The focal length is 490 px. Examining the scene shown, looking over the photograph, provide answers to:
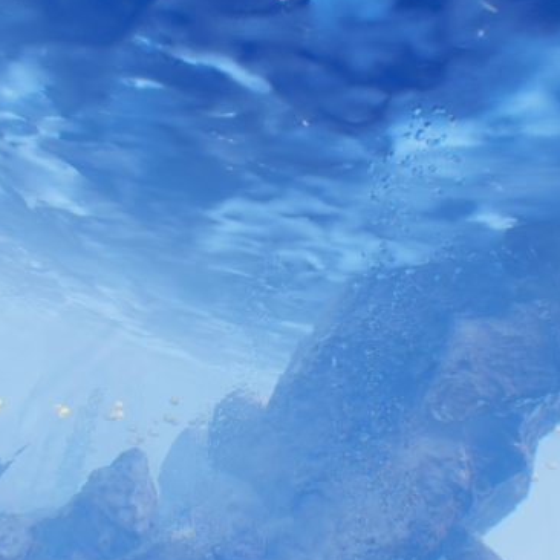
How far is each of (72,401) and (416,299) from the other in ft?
128

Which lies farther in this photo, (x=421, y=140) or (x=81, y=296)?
(x=81, y=296)

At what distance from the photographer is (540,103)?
28.0 ft

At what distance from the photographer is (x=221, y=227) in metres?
16.4

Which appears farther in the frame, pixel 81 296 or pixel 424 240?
pixel 81 296

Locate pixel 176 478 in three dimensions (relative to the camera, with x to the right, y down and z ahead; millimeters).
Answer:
(-5161, 9887, 23860)

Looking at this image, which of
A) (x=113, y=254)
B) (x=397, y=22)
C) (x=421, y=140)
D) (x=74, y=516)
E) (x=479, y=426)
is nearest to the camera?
(x=397, y=22)

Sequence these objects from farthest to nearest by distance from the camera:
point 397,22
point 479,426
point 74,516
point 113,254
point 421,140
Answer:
point 113,254 → point 74,516 → point 479,426 → point 421,140 → point 397,22

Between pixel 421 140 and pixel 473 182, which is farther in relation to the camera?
pixel 473 182

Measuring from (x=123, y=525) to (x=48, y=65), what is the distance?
13.4 m

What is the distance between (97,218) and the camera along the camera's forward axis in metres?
18.2

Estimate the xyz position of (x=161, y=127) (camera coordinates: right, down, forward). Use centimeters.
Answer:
(-285, -361, 1178)

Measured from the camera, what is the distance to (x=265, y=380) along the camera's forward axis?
49.3m

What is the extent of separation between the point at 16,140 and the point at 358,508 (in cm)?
1468

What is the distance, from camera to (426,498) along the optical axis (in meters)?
13.1

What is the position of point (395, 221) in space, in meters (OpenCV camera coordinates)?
(3.10, -1.56, 13.35)

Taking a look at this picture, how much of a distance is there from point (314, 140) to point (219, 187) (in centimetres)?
389

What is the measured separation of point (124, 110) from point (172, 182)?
3.03 meters

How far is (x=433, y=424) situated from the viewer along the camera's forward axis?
14124 millimetres

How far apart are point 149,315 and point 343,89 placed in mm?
26335

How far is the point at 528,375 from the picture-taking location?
13.0 meters

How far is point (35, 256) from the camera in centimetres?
2532

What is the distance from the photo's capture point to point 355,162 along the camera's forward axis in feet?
37.1
